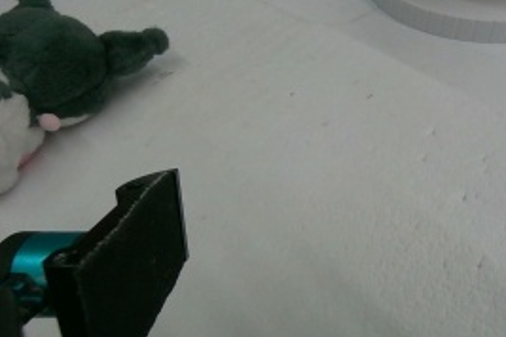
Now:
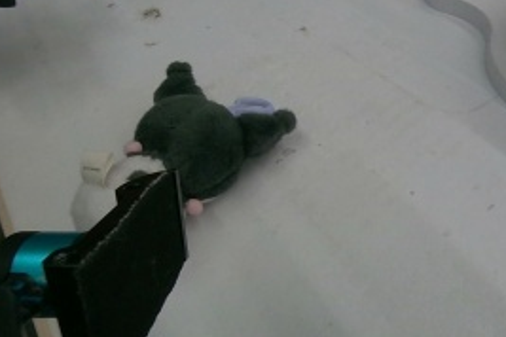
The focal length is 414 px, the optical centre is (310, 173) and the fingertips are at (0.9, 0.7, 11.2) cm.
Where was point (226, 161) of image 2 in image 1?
[82, 71]
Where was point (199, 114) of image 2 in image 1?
[45, 22]
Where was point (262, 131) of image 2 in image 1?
[126, 45]
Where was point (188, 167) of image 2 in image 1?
[34, 75]
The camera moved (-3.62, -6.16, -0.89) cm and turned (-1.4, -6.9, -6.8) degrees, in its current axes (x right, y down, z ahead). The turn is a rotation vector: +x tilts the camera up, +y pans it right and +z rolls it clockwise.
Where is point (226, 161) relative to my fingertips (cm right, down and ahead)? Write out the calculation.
Same point in image 1: (82, 71)
Lens distortion: small
Corrected for the turn = (82, 71) rotated by (1.4, 6.9, 6.8) degrees = (155, 44)
Parallax in y = 44 - 161 = -117 px
Pixels from centre = 44 - 173 = -129 px
Depth = (focal length * move down - pixels from centre * move ahead) / parallax = (414 * (-6.16) - (-129) * (-0.89)) / (-117) = (-2550.24 - 114.81) / (-117) = -2665.05 / (-117) = 22.8 cm
Right of the camera = (x - centre x) * depth / focal length = (226 - 310) * 22.8 / 414 = -4.6 cm
Down from the camera = (y - centre y) * depth / focal length = (161 - 173) * 22.8 / 414 = -0.7 cm
Offset = (right, down, depth) - fingertips = (-4.6, -0.7, 22.8) - (0.9, 0.7, 11.2) = (-5.5, -1.4, 11.6) cm
Between the fingers? no
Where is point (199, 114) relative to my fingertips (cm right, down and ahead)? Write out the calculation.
Same point in image 1: (45, 22)
Lens distortion: small
Corrected for the turn = (45, 22) rotated by (1.4, 6.9, 6.8) degrees = (127, -6)
Parallax in y = -6 - 114 = -120 px
Pixels from centre = -6 - 173 = -179 px
Depth = (focal length * move down - pixels from centre * move ahead) / parallax = (414 * (-6.16) - (-179) * (-0.89)) / (-120) = (-2550.24 - 159.31) / (-120) = -2709.55 / (-120) = 22.6 cm
Right of the camera = (x - centre x) * depth / focal length = (199 - 310) * 22.6 / 414 = -6.1 cm
Down from the camera = (y - centre y) * depth / focal length = (114 - 173) * 22.6 / 414 = -3.2 cm
Offset = (right, down, depth) - fingertips = (-6.1, -3.2, 22.6) - (0.9, 0.7, 11.2) = (-7.0, -3.9, 11.4) cm
Between the fingers? no
